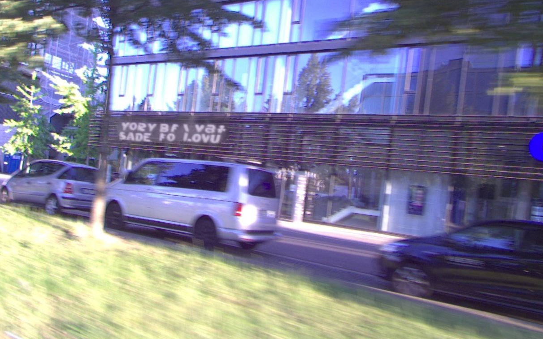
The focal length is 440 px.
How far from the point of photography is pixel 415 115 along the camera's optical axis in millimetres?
18741

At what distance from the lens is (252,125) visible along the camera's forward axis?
24.1 m

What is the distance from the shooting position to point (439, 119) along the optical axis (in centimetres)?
1821

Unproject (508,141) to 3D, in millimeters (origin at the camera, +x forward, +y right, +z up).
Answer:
(17788, 9497, 1085)

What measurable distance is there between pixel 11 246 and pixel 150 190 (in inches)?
147

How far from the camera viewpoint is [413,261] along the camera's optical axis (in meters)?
7.49

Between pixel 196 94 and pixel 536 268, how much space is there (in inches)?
848

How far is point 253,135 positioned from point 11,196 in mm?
12926

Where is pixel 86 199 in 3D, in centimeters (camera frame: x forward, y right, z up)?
(1304, -544, -87)

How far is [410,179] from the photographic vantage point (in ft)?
62.3

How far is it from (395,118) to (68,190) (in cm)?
1314

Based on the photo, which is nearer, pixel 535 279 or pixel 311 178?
pixel 535 279

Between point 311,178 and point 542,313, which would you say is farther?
point 311,178

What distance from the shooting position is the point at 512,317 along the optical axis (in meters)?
6.74

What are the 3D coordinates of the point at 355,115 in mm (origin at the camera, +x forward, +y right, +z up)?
(23548, 4437, 2740)

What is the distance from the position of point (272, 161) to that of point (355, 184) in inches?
177

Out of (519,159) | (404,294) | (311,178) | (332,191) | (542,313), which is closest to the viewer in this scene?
(542,313)

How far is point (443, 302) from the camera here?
7.27m

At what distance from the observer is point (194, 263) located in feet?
24.5

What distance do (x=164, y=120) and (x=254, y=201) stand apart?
18370mm

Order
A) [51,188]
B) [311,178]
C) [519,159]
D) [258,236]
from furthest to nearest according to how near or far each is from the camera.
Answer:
1. [311,178]
2. [519,159]
3. [51,188]
4. [258,236]

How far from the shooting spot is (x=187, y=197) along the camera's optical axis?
32.4 ft

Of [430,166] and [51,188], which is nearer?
[51,188]
